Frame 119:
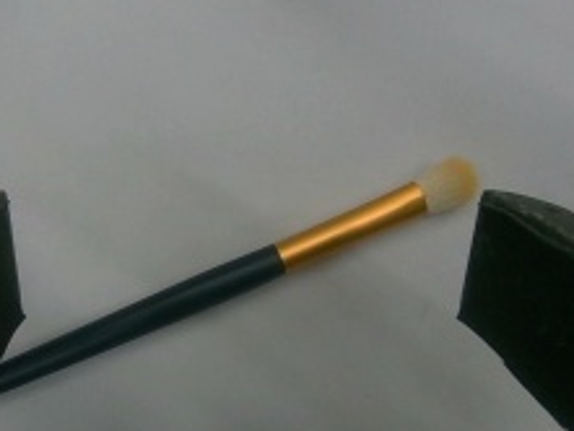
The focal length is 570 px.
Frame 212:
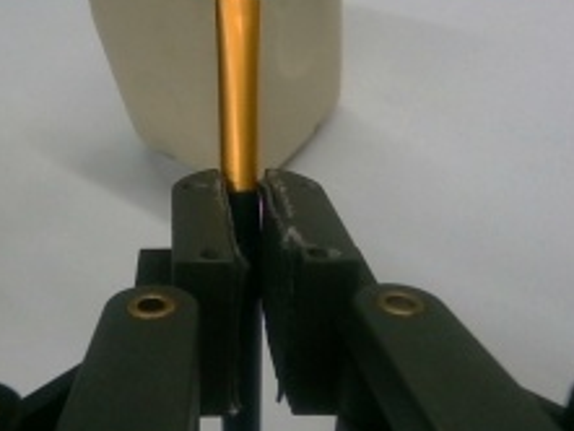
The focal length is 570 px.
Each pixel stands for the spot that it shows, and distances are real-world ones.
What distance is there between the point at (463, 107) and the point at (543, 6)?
Around 9.4 cm

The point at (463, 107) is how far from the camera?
Around 27.6 cm

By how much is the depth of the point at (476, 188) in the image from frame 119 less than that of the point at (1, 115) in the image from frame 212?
16.1 cm

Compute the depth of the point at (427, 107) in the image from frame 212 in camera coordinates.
Around 27.8 cm

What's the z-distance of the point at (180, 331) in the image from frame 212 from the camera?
Around 6.6 cm

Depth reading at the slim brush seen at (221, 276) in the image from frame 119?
Around 12.6 cm

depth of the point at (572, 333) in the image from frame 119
Around 8.0 cm

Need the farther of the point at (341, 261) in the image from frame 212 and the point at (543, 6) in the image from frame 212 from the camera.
The point at (543, 6) in the image from frame 212

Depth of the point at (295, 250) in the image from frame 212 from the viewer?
Around 8.1 cm

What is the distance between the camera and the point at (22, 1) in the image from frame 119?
Around 13.9 cm

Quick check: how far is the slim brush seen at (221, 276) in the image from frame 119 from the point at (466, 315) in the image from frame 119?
Around 5.1 cm

